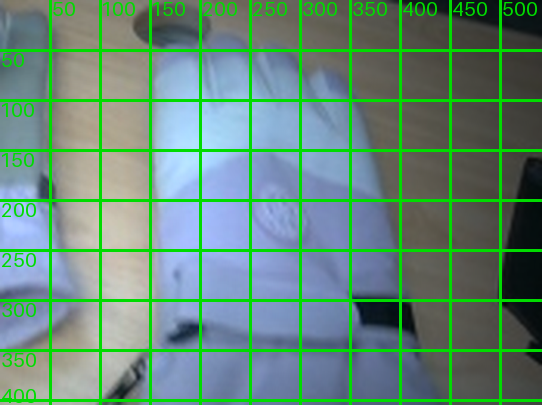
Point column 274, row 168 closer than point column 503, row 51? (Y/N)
Y
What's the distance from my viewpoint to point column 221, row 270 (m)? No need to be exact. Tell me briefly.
Point column 221, row 270 sits about 0.26 m away.
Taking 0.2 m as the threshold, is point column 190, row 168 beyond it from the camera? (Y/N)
Y
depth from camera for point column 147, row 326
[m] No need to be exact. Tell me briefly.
About 0.29 m from the camera.
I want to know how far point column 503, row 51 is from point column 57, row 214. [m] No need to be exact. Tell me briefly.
Around 0.30 m, point to point.
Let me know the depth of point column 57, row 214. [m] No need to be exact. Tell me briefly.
It's 0.32 m away.
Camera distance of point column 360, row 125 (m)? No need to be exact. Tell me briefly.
Its depth is about 0.34 m.
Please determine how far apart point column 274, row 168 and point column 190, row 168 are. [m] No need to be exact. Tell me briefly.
Estimated: 0.04 m.
